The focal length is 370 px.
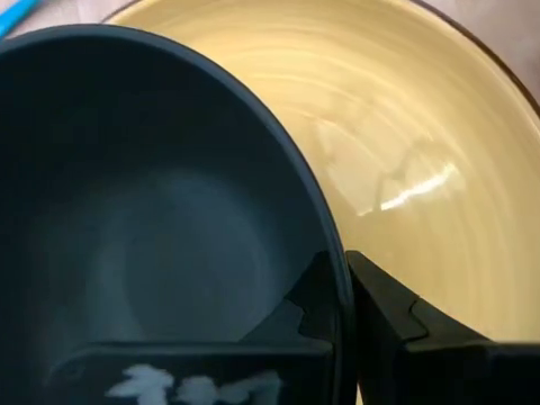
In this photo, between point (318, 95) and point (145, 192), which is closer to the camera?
point (145, 192)

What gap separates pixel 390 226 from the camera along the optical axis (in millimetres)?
152

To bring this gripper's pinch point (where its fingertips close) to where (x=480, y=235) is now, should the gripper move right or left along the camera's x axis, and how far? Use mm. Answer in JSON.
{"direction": "right", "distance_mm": 63}

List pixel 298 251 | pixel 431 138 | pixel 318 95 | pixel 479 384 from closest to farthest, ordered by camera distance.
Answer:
pixel 479 384
pixel 298 251
pixel 431 138
pixel 318 95

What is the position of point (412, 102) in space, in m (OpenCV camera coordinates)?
(0.060, -0.042, 0.149)

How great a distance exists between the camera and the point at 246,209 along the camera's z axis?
0.14 meters

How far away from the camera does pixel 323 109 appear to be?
166 millimetres

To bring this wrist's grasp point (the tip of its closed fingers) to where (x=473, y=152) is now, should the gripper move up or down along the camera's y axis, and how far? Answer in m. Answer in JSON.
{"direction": "up", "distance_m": 0.038}

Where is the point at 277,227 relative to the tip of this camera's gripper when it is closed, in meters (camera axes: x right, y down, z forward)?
(-0.018, -0.010, 0.020)

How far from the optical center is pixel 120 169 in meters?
0.14

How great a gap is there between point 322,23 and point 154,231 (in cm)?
11.6

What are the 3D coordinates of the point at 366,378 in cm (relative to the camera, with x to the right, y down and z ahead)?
(2.1, 3.8, 7.7)

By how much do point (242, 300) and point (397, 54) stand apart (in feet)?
0.39

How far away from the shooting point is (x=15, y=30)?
0.745 ft

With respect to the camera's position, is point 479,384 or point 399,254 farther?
point 399,254

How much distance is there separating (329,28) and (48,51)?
0.363ft

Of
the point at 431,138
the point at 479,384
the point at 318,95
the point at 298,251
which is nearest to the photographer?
the point at 479,384

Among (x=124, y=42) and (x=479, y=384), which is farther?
(x=124, y=42)

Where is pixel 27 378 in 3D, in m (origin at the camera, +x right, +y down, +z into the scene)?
(-0.091, 0.066, 0.145)

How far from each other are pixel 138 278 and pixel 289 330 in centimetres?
10.4

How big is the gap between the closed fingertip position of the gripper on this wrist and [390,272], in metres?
0.05

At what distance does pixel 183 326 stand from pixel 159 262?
27mm

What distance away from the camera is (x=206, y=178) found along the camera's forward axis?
0.14 meters

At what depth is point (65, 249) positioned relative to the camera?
0.495 ft

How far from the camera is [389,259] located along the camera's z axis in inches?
5.92

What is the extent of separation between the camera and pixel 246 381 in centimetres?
3.6
